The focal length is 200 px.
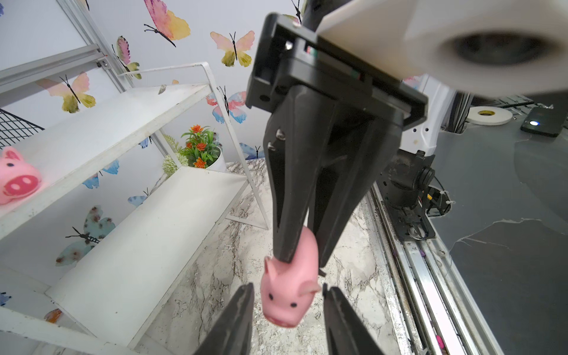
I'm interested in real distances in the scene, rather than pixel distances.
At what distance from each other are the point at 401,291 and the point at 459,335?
0.087 m

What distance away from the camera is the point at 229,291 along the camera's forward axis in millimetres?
415

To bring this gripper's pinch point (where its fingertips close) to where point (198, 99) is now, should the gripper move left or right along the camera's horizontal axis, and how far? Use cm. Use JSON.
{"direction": "left", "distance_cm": 12.2}

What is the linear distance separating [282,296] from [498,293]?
1.469 ft

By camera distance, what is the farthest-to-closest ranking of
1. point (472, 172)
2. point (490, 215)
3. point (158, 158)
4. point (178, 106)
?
point (158, 158) → point (472, 172) → point (490, 215) → point (178, 106)

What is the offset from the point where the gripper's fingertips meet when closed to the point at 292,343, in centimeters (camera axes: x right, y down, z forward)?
(0.9, 20.4, 23.9)

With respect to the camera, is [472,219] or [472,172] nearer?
[472,219]

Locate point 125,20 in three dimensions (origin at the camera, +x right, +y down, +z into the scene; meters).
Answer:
(-0.427, -0.398, 0.527)

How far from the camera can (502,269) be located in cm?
34.9

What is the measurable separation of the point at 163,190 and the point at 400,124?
0.463 m

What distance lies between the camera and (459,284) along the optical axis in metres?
0.343

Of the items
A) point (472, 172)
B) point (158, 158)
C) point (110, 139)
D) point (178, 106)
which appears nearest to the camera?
point (110, 139)

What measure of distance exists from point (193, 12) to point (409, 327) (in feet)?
2.610

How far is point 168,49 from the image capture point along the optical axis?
0.569 m

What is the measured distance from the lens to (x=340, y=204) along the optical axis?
0.312 ft

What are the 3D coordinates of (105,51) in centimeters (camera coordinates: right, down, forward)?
(-51.2, -34.3, 56.2)

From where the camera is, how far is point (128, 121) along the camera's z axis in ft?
0.763

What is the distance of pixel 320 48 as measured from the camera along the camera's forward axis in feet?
0.251

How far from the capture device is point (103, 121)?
0.251 m

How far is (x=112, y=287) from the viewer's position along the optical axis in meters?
0.281

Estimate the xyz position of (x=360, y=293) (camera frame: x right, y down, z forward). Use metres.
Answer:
(0.136, 0.194, 0.369)

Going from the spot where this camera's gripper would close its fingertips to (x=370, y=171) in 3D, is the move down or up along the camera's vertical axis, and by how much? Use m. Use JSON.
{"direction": "up", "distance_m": 0.054}

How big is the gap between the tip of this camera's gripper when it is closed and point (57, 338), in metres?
0.223

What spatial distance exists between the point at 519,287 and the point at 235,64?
0.776 meters

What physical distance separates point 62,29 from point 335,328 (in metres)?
0.815

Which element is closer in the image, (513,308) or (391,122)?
(391,122)

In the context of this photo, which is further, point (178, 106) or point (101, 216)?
point (101, 216)
